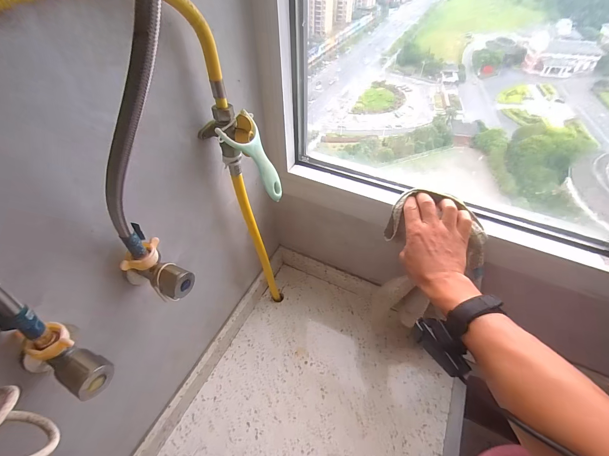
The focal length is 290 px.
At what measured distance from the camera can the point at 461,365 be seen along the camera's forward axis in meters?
0.339

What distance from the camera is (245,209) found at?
0.462m

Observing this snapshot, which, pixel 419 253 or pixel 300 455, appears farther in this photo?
pixel 300 455

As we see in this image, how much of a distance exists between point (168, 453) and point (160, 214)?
0.432 m

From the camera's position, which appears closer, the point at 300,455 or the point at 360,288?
the point at 300,455

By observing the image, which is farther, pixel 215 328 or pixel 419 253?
pixel 215 328

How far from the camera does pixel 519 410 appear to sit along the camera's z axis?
0.848 feet

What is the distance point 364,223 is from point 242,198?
252mm

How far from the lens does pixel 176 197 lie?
1.180 feet

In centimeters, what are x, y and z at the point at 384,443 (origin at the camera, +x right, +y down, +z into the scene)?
(14.1, 37.7, 49.5)

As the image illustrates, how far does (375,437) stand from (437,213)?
0.406 meters

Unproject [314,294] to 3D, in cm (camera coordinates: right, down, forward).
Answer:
(2.4, 16.4, 69.7)

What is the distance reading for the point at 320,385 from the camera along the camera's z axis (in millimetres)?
559

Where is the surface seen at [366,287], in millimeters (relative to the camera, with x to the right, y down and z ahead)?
(145, 139, 669)

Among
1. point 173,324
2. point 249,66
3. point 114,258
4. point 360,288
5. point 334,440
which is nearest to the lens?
point 114,258

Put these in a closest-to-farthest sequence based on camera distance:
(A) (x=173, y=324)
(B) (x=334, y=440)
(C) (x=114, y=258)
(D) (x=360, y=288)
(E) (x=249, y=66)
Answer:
(C) (x=114, y=258) → (E) (x=249, y=66) → (A) (x=173, y=324) → (B) (x=334, y=440) → (D) (x=360, y=288)

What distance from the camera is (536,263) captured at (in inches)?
19.54

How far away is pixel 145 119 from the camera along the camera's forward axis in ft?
0.960

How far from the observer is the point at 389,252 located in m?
0.588

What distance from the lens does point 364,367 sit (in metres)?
0.582

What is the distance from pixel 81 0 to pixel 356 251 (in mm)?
554

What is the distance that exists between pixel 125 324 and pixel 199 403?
0.904ft

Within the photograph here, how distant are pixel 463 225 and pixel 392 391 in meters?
0.351
